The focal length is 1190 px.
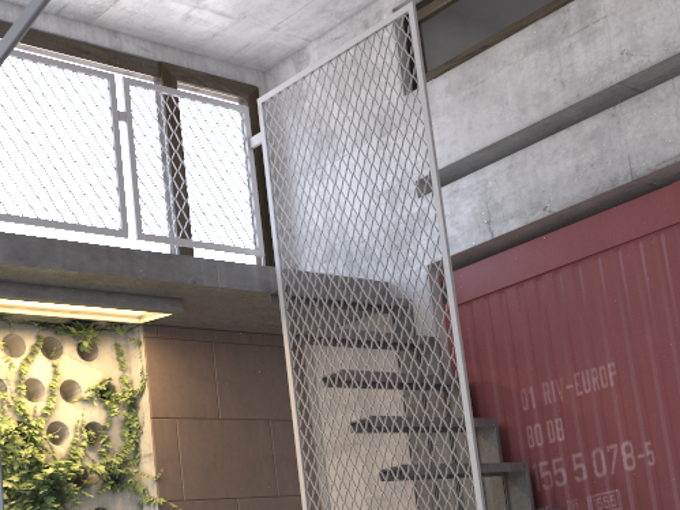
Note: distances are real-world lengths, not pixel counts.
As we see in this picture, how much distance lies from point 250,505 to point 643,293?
9.32ft

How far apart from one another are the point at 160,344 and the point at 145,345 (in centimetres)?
10

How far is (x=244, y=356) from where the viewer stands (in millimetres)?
7827

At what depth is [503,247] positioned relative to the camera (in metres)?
7.26

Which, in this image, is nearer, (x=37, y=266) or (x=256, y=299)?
(x=37, y=266)

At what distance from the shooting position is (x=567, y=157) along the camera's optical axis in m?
6.69

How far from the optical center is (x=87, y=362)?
7.30 metres

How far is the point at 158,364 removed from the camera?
7.39 meters

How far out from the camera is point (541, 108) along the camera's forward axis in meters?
6.88

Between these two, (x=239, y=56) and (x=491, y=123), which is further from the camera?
(x=239, y=56)

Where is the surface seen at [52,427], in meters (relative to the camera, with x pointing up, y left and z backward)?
(-1.02, 1.67, -7.17)

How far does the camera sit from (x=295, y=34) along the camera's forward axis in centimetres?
847

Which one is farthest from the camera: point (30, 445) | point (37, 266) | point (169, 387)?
point (169, 387)

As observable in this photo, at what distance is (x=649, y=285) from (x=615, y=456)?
3.10 ft

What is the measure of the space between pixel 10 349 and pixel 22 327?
0.20 metres

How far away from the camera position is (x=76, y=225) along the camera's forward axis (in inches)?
250

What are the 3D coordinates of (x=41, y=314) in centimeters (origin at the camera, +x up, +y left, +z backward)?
(-34, 164, -683)

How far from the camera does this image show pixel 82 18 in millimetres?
8011

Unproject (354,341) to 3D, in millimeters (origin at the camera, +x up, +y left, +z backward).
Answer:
(-515, -91, -7098)

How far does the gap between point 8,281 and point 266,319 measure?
1814mm

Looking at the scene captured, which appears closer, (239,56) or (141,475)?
(141,475)

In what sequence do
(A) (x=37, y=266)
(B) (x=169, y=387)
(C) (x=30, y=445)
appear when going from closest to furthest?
(A) (x=37, y=266) → (C) (x=30, y=445) → (B) (x=169, y=387)

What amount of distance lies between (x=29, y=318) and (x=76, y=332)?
278 millimetres
